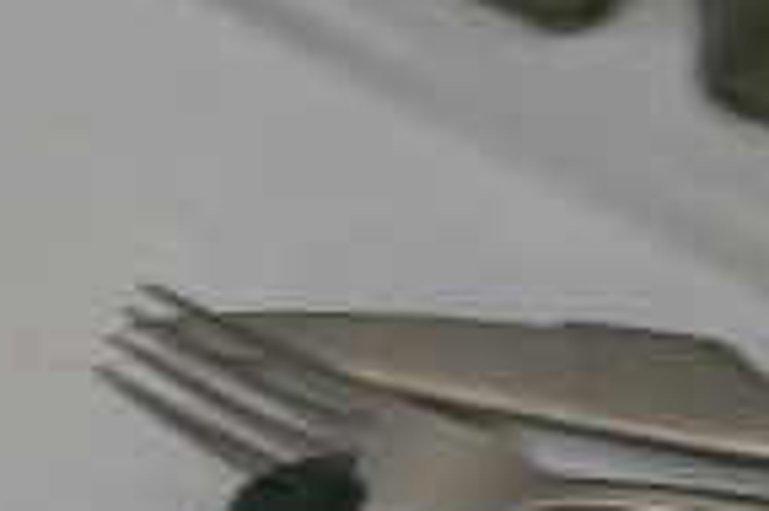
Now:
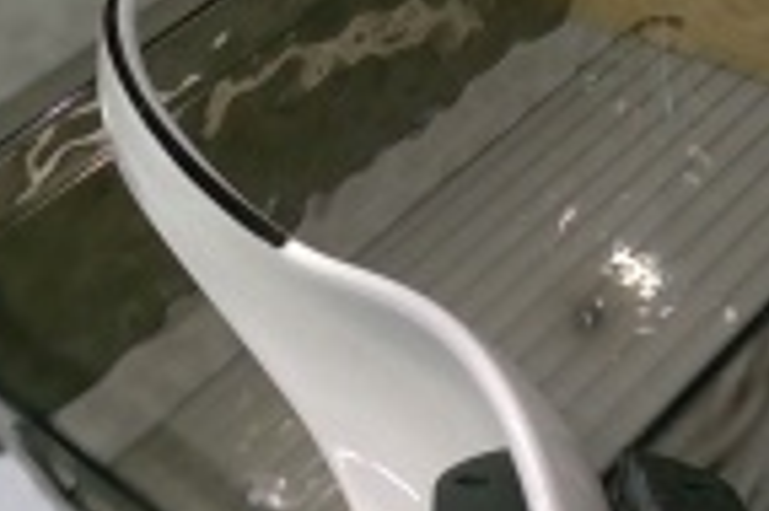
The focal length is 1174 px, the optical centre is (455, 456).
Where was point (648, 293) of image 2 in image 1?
out of view
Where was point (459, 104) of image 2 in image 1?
out of view
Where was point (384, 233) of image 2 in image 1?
out of view
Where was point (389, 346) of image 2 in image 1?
out of view
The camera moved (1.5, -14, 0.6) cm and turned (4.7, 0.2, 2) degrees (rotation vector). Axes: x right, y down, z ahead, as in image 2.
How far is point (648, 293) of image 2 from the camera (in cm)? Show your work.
In image 1: out of view, so can't triangulate
Estimated depth ≈ 31.1 cm
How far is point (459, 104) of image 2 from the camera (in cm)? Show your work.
In image 1: out of view, so can't triangulate
Estimated depth ≈ 36.8 cm
